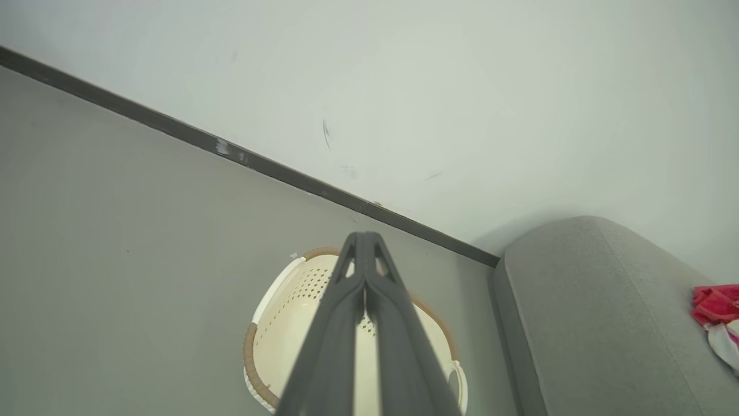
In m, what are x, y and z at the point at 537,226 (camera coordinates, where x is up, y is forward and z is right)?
(-0.067, 0.711, 0.429)

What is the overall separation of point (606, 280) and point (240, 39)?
75.2 centimetres

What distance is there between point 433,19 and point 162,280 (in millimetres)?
561

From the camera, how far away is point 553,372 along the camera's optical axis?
490 millimetres

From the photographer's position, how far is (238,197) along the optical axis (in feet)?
1.875

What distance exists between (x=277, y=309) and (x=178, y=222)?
0.763 ft

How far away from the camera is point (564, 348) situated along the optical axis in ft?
1.608

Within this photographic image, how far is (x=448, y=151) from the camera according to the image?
1.907ft

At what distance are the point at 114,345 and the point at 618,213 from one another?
0.976 m

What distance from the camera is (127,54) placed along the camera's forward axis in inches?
19.35

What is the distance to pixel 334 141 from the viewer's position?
59.1 centimetres

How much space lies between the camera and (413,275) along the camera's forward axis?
2.194ft

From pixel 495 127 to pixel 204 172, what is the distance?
57.5cm

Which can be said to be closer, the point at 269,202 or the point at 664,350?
the point at 664,350

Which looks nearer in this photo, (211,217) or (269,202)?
(211,217)

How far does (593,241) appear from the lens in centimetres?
54.0

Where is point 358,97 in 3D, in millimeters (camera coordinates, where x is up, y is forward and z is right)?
(186, 516, -16)

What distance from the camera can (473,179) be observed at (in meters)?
0.627

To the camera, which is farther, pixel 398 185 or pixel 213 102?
pixel 398 185

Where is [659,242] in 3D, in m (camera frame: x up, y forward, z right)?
(-0.113, 0.702, 0.760)

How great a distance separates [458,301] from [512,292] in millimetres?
125
